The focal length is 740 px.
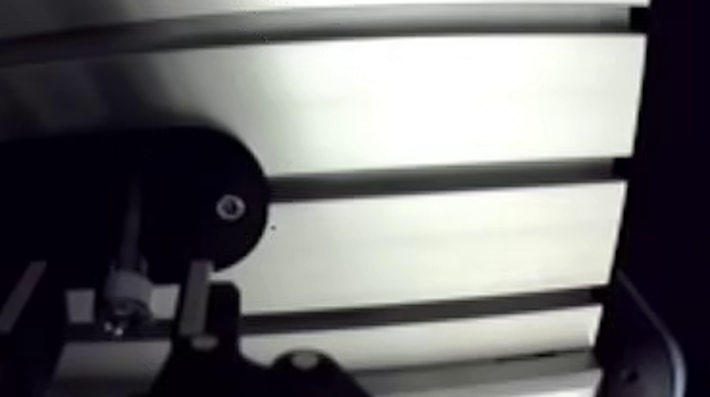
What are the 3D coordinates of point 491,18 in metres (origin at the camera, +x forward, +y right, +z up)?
(0.211, 0.041, 0.053)

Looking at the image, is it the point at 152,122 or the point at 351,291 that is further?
the point at 351,291

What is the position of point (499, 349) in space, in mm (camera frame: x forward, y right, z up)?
(262, 53, -54)

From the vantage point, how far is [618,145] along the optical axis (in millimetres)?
229

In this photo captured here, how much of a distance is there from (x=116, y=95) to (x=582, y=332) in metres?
0.182

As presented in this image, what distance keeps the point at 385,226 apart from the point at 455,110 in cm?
4.3

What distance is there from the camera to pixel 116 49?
0.653 feet

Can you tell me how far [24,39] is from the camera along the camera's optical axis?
19.6cm

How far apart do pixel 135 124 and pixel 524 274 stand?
5.38 inches

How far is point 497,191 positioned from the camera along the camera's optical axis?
232mm

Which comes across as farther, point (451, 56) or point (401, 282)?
point (401, 282)

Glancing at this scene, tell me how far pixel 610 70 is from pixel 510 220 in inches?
2.30

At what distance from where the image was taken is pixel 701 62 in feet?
4.166

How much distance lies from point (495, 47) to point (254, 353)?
0.424ft

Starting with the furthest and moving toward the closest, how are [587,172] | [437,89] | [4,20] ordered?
[587,172]
[437,89]
[4,20]

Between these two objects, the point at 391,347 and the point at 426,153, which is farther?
the point at 391,347

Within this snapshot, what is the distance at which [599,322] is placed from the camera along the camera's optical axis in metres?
0.264

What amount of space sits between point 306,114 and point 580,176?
0.309 feet

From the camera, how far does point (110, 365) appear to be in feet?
0.805

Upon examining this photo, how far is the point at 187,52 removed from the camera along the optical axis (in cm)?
19.8

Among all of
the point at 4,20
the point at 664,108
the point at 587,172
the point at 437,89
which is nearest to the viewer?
the point at 4,20

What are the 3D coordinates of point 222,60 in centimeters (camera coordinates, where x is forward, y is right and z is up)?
(20.0, -3.6, 3.8)

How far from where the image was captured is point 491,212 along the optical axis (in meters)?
0.235
